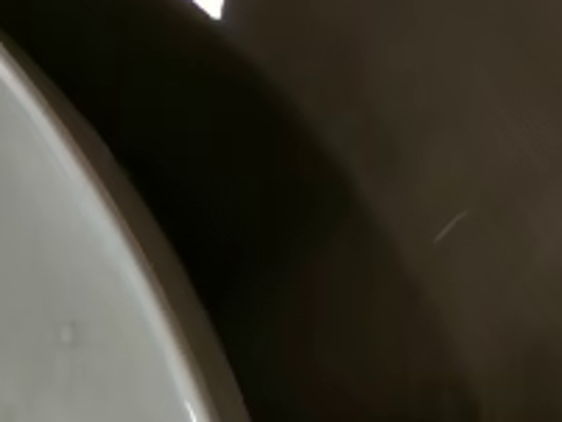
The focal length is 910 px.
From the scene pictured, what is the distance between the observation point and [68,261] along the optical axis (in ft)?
0.35

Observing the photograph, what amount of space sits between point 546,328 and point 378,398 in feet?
0.06

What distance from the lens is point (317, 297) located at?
0.311ft

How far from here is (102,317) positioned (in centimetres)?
10.7

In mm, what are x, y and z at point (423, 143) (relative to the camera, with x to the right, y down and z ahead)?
(14, -6, 89)

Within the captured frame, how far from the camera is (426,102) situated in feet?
0.29

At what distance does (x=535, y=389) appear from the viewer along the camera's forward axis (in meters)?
0.09

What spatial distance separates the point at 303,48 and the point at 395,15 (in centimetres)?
1.0

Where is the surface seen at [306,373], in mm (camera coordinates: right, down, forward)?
(3, 17, 96)

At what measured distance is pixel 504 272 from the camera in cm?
8.6

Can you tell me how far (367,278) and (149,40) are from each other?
0.118 feet

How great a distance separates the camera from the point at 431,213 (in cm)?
8.9

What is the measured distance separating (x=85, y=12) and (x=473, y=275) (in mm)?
53

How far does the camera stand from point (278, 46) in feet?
0.31

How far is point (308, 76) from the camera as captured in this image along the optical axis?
9.4 cm

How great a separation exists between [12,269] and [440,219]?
55mm

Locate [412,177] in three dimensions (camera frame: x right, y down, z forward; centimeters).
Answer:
(1.3, -0.3, 8.9)
